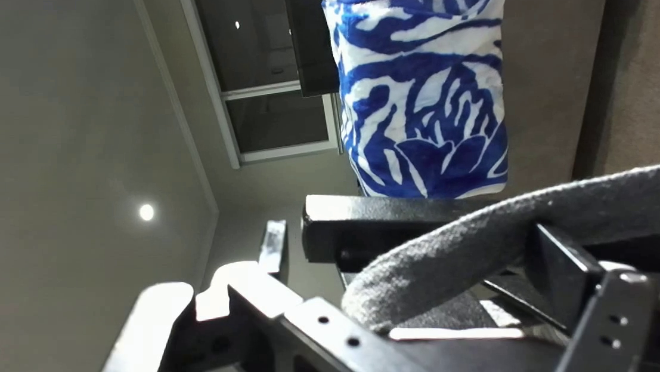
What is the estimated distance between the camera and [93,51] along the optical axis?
293.9 cm

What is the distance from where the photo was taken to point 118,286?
2858mm

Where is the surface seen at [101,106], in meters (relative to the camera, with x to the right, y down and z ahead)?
(-1.538, -0.534, 2.951)

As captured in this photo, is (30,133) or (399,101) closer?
(399,101)

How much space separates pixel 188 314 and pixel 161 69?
4.281m

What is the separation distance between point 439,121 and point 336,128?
3.390m

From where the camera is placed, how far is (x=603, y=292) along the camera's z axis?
0.107 m

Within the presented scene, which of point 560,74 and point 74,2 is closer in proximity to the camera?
point 560,74

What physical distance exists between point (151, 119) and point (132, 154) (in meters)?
0.511

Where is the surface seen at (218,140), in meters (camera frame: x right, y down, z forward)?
(-1.137, -0.462, 4.465)

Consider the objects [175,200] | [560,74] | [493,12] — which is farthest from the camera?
[175,200]

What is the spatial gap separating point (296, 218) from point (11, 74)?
9.502 ft

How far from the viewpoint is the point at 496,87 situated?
3.606ft

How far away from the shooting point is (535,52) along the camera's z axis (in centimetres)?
121.8

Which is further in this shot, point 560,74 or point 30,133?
point 30,133

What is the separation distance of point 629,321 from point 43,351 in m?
2.641

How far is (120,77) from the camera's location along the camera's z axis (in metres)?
3.254

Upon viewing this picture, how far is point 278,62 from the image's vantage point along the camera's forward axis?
13.898ft

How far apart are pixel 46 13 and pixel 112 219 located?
127.3 cm

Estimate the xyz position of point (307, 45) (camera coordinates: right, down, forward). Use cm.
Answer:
(-19.1, -118.5, 371.3)

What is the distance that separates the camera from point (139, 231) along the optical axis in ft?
10.556

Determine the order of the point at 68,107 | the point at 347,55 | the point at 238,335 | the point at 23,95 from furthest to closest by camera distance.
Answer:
the point at 68,107 → the point at 23,95 → the point at 347,55 → the point at 238,335

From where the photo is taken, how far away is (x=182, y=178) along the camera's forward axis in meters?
4.116
